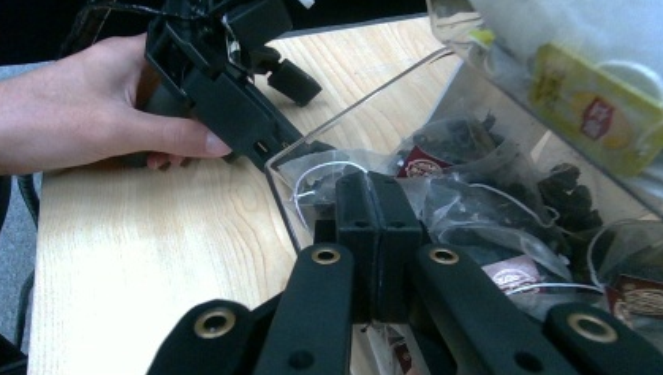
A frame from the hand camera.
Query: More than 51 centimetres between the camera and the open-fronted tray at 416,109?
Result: No.
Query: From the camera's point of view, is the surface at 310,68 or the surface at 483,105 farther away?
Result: The surface at 310,68.
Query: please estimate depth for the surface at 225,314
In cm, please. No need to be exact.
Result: 6 centimetres.
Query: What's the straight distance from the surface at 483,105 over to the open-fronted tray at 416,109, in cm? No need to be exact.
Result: 16 centimetres.
